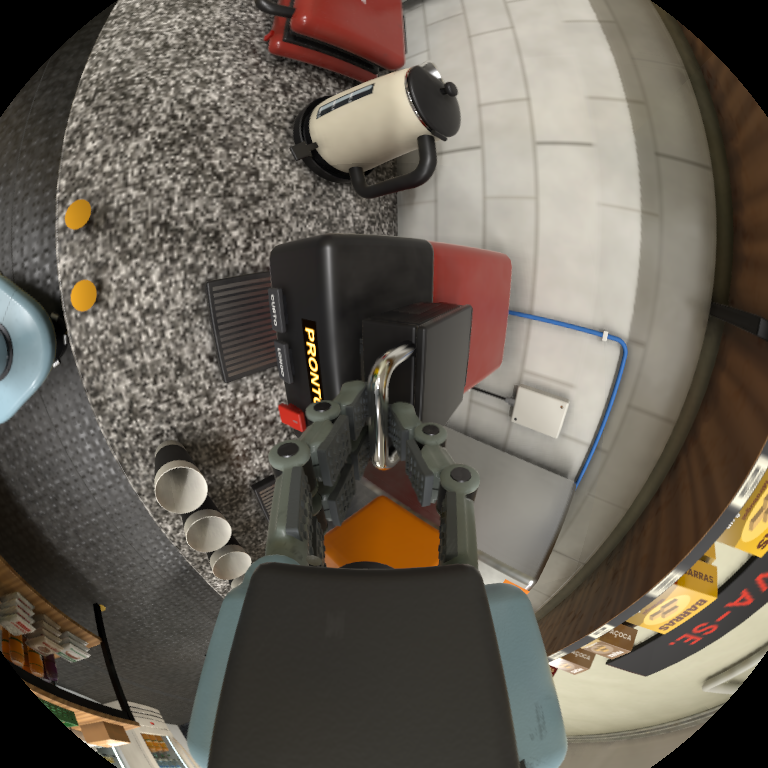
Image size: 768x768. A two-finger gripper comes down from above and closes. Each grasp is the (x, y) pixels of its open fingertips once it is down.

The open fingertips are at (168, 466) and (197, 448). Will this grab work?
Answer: No

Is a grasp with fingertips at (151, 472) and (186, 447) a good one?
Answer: Yes

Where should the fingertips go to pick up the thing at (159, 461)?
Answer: [[144, 464], [199, 450]]

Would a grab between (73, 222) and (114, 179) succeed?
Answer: No

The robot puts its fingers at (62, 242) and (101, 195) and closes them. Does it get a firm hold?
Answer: Yes

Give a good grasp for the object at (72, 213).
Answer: [[66, 236], [97, 200]]

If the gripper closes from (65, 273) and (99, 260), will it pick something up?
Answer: No

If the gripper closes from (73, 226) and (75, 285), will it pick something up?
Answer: No

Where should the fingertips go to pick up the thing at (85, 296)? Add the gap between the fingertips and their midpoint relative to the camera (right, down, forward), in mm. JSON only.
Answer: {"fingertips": [[86, 318], [88, 271]], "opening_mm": 57, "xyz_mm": [-359, -107, 191]}

